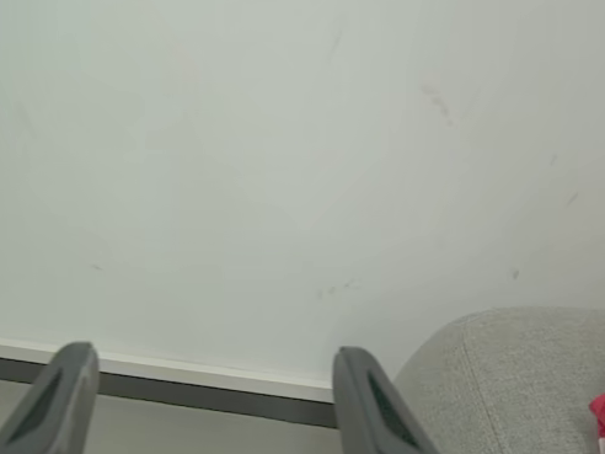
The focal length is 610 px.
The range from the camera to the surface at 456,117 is 25 inches.
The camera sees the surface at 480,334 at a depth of 17 inches.
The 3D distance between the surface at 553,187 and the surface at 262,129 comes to 12 inches.
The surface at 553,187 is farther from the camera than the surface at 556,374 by 11 inches.
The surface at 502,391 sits 14 inches from the camera.
